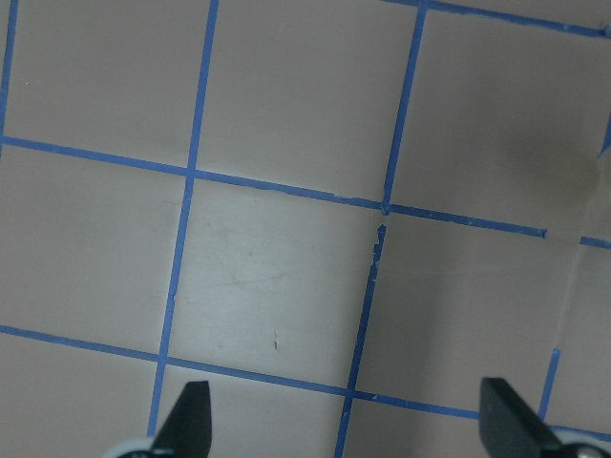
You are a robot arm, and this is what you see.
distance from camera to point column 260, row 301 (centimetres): 55.0
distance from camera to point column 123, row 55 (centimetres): 52.7
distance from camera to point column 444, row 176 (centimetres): 52.9
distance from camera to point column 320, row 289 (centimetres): 54.7
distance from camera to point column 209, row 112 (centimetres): 53.1
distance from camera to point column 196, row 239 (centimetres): 54.6
